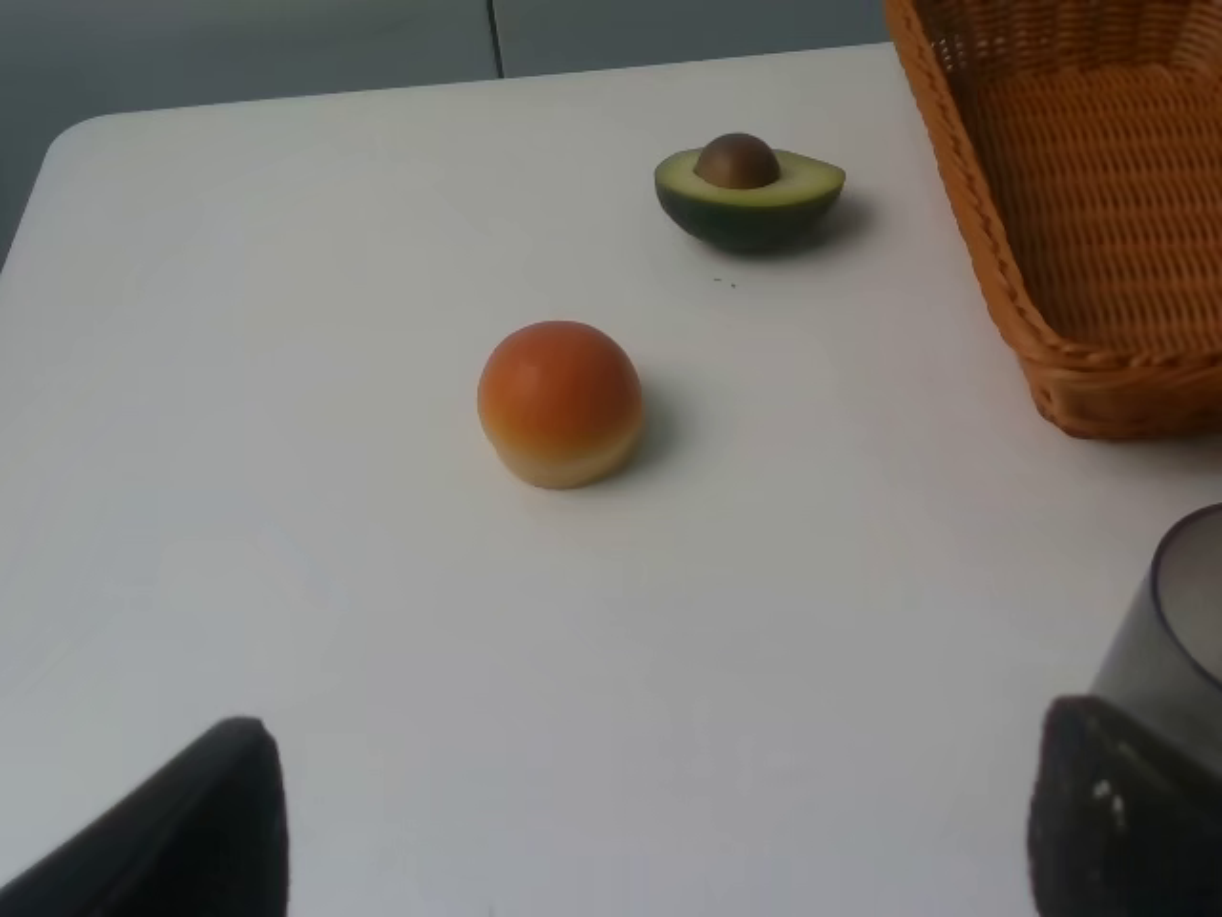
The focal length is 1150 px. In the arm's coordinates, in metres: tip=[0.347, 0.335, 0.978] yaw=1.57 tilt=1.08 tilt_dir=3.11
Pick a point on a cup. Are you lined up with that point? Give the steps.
Cup: at (1182, 608)
Going straight down, the gripper lands: below the image
Error right in the image ~ 0.166 m
Error up in the image ~ 0.122 m
Image right, in the arm's axes = (cos(yaw), sin(yaw)) = (cos(1.57), sin(1.57)) = (0.001, 1.000)
Image up, in the arm's axes = (-sin(yaw), cos(yaw)) = (-1.000, 0.001)
Move = error right * image right + error up * image up = 0.166 * (0.001, 1.000) + 0.122 * (-1.000, 0.001) = (-0.122, 0.166) m
New position = tip + move = (0.347, 0.335) + (-0.122, 0.166) = (0.225, 0.501) m
Length of the move = sqrt((-0.122)**2 + 0.166**2) = 0.206 m
Lined up (within 0.02 m)? 0.206 >= 0.02, so no
